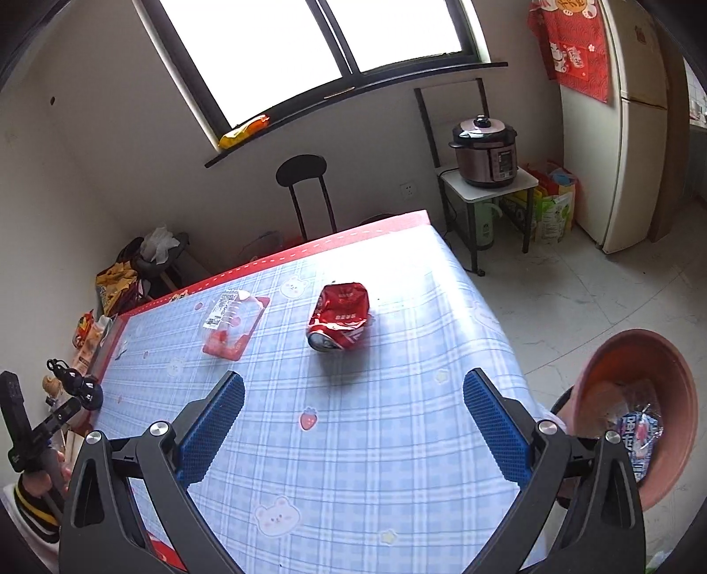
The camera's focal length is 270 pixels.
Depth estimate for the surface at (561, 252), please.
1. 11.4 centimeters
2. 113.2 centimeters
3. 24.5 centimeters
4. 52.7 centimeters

2

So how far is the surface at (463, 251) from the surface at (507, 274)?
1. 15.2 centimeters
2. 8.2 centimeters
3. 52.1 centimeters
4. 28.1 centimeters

4

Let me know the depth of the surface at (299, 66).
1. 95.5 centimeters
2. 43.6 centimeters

1

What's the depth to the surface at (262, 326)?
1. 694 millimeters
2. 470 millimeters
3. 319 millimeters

2

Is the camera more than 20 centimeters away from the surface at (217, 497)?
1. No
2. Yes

2

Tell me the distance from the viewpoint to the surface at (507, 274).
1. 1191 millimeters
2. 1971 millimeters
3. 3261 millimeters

1

